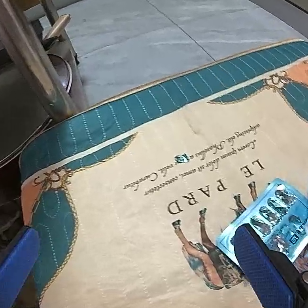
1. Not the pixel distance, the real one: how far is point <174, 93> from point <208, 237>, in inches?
about 7.3in
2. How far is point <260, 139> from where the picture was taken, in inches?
about 10.2in
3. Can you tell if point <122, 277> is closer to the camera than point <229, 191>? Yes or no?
yes
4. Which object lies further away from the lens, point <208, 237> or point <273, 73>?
point <273, 73>
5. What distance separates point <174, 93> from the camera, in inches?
about 12.2in
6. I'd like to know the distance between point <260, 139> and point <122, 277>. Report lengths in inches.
about 8.1in
